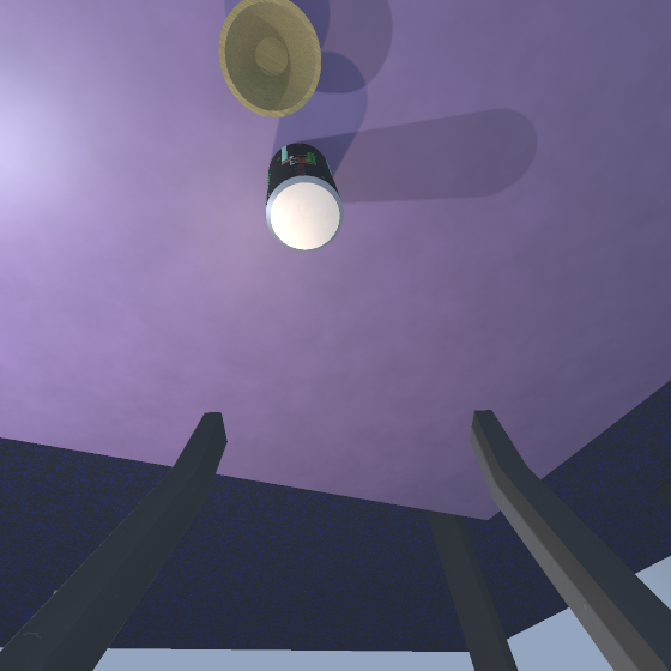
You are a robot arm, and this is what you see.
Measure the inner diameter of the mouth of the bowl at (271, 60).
7.4 centimetres

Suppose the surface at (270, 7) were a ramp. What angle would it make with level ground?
65°

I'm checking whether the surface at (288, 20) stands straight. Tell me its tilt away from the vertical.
27°

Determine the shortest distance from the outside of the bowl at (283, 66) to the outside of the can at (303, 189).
3.2 centimetres

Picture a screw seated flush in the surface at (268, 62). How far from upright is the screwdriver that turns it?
0°

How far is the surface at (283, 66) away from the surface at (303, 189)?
14.0 centimetres

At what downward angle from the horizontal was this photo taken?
52°

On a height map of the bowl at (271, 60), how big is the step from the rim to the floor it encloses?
4.2 centimetres

